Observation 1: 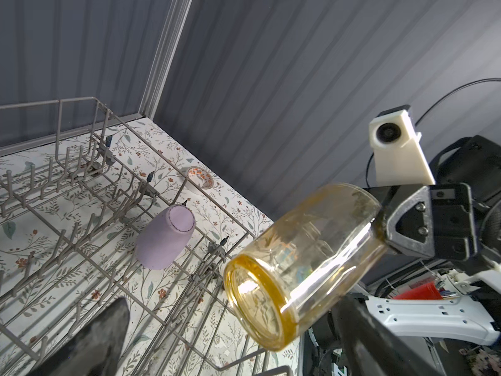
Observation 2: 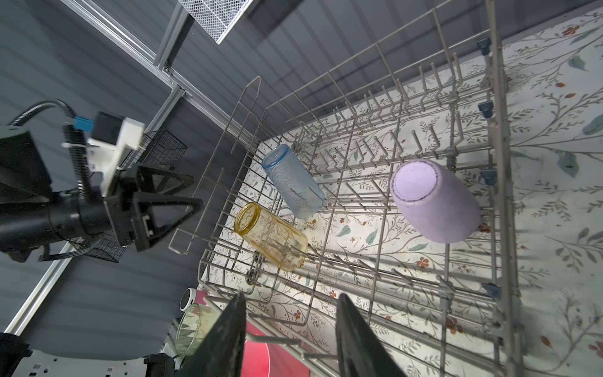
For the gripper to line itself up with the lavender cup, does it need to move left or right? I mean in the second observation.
right
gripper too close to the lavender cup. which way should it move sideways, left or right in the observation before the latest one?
right
